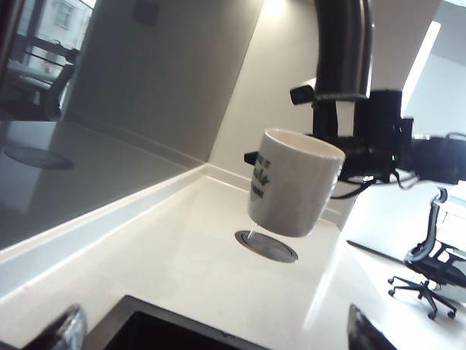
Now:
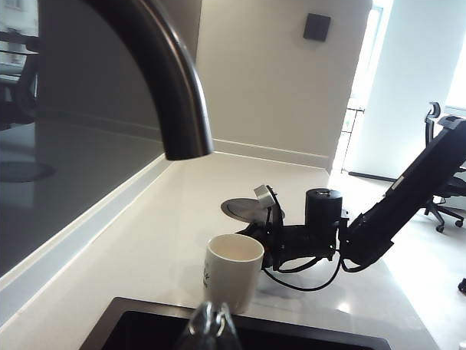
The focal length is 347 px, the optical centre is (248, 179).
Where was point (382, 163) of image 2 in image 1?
[381, 238]
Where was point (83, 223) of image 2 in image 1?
[105, 215]
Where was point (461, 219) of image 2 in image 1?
[453, 311]
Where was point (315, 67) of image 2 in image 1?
[343, 124]
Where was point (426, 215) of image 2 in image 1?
[419, 299]
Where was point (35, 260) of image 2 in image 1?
[55, 237]
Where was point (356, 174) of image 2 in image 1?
[355, 244]
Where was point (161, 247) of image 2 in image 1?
[174, 258]
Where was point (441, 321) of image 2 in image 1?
out of view
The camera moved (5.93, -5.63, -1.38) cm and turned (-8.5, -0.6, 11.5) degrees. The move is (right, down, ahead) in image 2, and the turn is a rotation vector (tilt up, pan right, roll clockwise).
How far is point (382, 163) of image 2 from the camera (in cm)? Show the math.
Match in image 1: (381, 238)
Lens distortion: small
Corrected for the turn = (381, 238) rotated by (8.5, 0.6, -11.5) degrees = (388, 159)
Shift in x = 388 - 382 = 6 px, too small to triangulate
Depth ~ 385.4 cm
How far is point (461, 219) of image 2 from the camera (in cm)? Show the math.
Match in image 1: (453, 311)
Lens distortion: small
Corrected for the turn = (453, 311) rotated by (8.5, 0.6, -11.5) degrees = (467, 214)
Shift in x = 467 - 461 = 6 px, too small to triangulate
Depth ~ 326.9 cm
